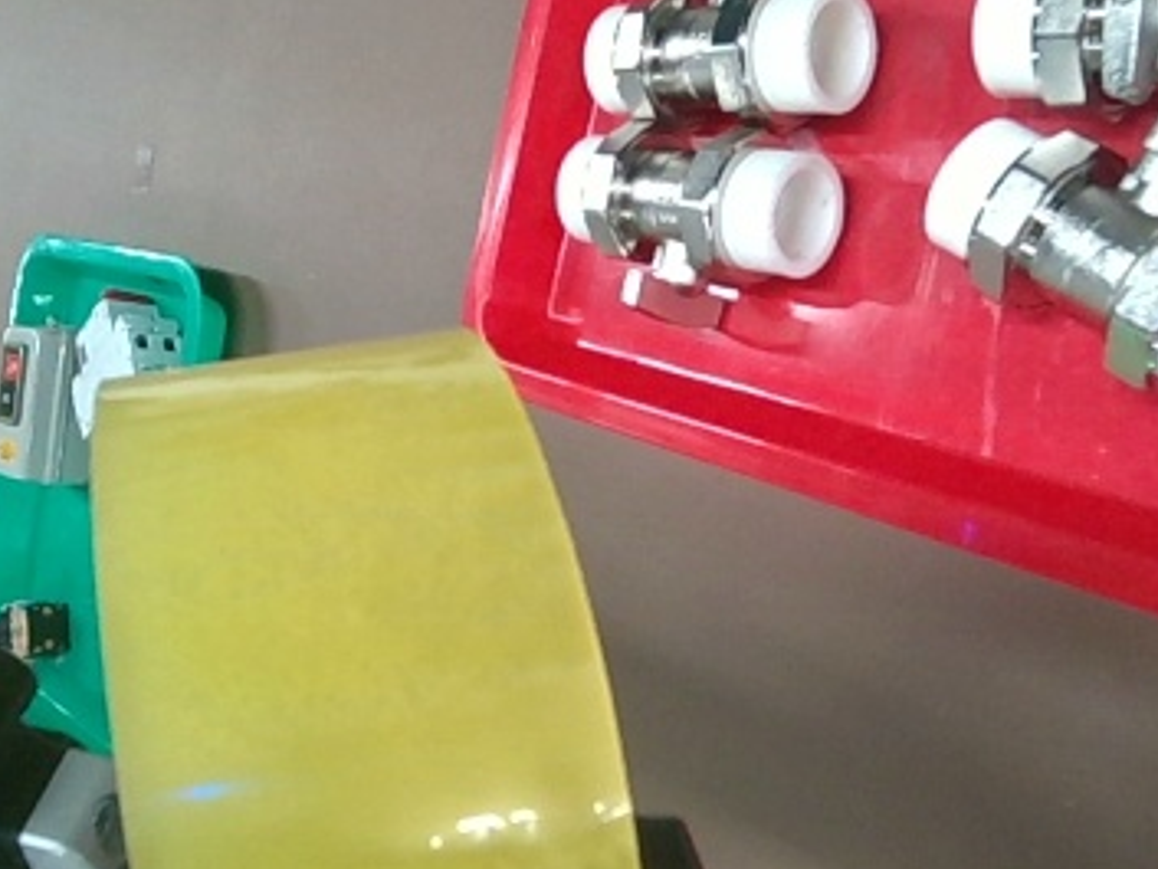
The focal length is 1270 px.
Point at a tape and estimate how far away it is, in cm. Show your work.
Position in the image: (359, 693)
Edge pixels: (125, 807), (615, 734)
Span in the image = sqrt((615 - 125)**2 + (807 - 734)**2) = 495 px
Actual span ~ 4.5 cm
Depth = focal length * actual span / span in the image = 1270 * 4.5 / 495 = 11.5 cm
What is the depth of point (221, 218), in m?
0.728
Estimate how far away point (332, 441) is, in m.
0.129
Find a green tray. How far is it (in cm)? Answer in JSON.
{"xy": [37, 526], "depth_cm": 84.8}
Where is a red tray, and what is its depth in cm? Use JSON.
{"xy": [870, 388], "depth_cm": 41.5}
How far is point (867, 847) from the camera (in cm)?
41.1
